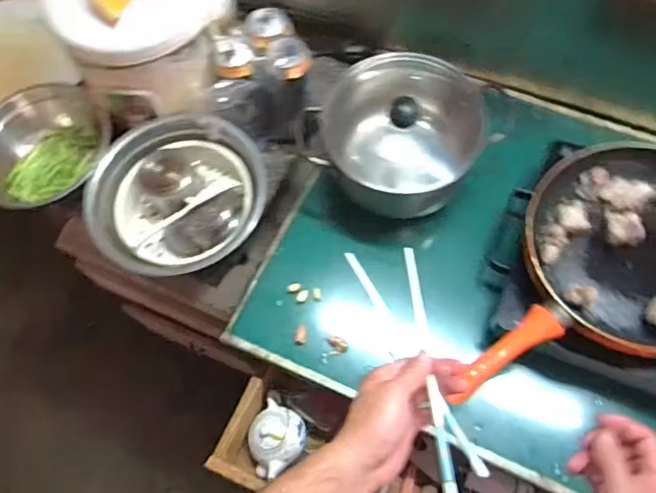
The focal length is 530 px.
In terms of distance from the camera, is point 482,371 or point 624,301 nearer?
point 482,371

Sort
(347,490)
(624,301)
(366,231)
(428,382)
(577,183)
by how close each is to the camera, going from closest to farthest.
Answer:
(347,490), (428,382), (624,301), (577,183), (366,231)

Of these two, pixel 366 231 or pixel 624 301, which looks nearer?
pixel 624 301

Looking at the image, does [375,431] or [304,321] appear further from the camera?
[304,321]

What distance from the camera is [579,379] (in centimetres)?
72.6

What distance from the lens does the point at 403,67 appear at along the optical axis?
750mm

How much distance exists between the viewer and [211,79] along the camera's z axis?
2.632 feet

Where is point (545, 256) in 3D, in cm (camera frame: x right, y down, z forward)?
(29.1, 1.6, 70.5)

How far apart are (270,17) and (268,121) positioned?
147 mm

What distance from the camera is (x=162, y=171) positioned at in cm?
82.8

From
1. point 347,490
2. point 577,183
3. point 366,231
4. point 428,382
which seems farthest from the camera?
point 366,231

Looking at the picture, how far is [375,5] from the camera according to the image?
106.0 cm

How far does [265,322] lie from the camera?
794mm

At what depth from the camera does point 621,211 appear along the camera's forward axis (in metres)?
0.720

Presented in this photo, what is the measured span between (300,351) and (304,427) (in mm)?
122

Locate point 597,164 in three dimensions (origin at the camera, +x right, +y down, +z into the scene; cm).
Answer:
(37.6, -11.1, 75.0)

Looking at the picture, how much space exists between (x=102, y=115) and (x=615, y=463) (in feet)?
2.811

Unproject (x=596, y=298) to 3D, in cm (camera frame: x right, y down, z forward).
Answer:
(34.0, 6.8, 66.4)

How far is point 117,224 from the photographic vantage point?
32.51 inches

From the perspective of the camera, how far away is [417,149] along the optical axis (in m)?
0.858

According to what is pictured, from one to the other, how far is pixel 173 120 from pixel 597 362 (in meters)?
0.705

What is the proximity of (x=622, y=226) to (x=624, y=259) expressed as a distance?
44 mm

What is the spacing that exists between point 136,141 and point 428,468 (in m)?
0.678
